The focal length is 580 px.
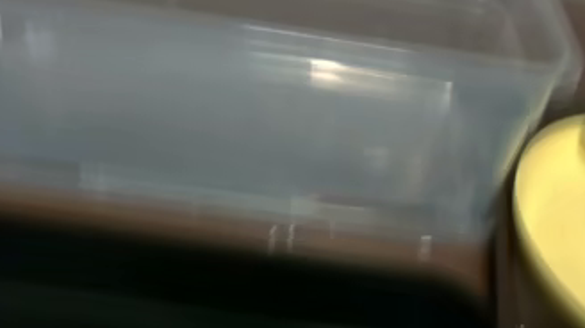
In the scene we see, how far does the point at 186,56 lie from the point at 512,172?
19.2 cm

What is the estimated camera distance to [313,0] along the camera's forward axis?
1.155 ft

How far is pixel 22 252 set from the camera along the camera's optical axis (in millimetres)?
249

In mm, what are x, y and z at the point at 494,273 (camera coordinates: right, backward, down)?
(102, -280, 55)

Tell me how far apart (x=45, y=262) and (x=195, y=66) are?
101 millimetres

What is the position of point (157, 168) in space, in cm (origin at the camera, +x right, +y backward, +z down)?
(-6.7, -30.3, 0.2)

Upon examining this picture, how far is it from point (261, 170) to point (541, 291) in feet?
0.497

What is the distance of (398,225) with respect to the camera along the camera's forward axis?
0.297 meters

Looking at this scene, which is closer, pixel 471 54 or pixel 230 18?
pixel 471 54

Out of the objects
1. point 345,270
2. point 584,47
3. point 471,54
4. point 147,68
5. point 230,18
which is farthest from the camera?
point 584,47

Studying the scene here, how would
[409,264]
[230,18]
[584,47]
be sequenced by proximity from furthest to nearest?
[584,47]
[230,18]
[409,264]

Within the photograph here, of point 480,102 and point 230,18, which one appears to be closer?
point 480,102

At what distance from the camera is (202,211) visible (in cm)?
29.7

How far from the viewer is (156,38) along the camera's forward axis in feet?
0.804

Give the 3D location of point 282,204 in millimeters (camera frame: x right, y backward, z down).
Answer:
(-4, -300, 20)

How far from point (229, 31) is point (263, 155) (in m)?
0.073

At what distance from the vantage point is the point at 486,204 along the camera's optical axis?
0.302 metres

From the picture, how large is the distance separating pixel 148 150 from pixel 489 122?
0.541ft

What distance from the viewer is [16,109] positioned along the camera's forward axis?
0.939 feet

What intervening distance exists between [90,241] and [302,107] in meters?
0.104

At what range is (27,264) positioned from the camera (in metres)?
0.252

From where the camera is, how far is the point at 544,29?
0.258 m

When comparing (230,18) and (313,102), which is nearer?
(313,102)
